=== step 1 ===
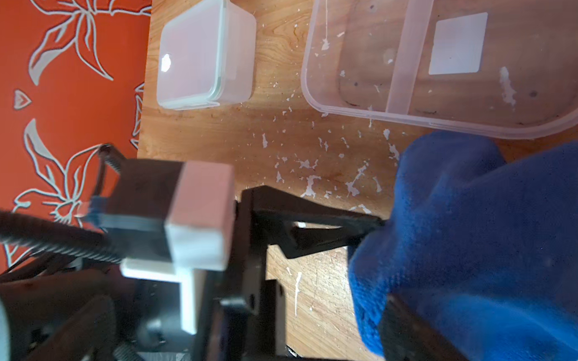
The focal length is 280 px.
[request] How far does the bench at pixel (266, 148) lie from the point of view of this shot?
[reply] I'd estimate 39.4 centimetres.
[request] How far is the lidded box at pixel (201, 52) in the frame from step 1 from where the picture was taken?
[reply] Around 36.9 centimetres.
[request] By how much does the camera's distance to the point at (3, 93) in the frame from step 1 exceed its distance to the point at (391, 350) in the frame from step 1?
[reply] Close to 40.0 centimetres.
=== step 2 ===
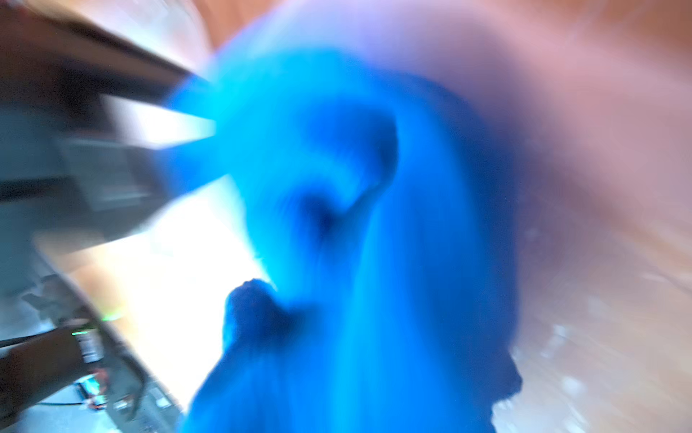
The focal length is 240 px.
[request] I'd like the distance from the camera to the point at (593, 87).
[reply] Approximately 12.1 centimetres.
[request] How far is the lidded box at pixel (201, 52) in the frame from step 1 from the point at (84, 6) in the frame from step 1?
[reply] Straight line: 48.2 centimetres.
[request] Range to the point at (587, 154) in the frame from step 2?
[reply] It's 12.4 centimetres away.
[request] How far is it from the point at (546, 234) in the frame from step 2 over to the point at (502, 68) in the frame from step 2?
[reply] Around 8.9 centimetres.
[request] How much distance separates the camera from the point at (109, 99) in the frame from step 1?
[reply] 66.1 centimetres or so.
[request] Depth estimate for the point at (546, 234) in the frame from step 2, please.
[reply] 13.4 centimetres.
